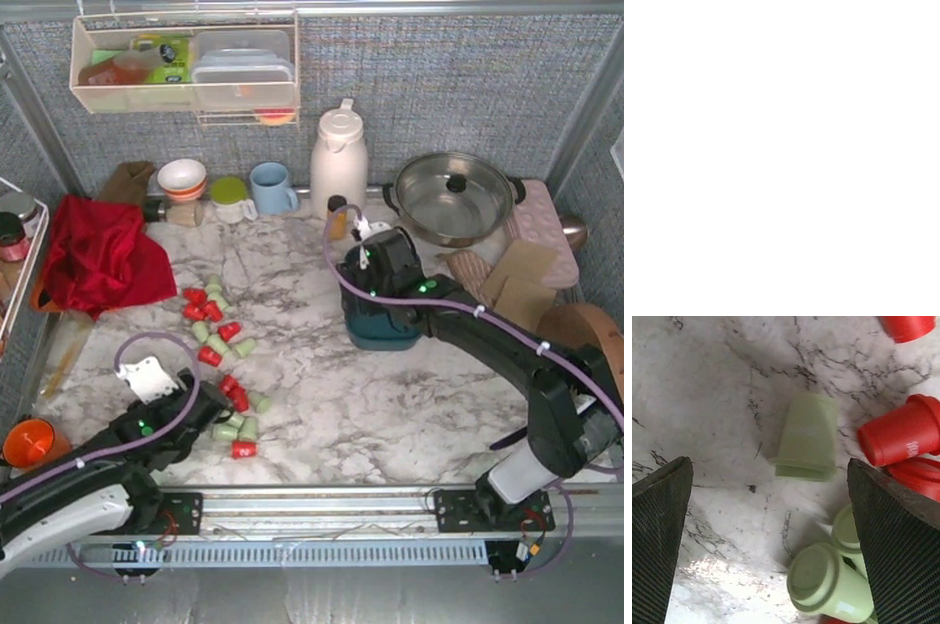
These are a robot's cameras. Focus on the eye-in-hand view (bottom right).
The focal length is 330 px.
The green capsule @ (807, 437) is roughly 1 inch across.
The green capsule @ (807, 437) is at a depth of 6 inches.
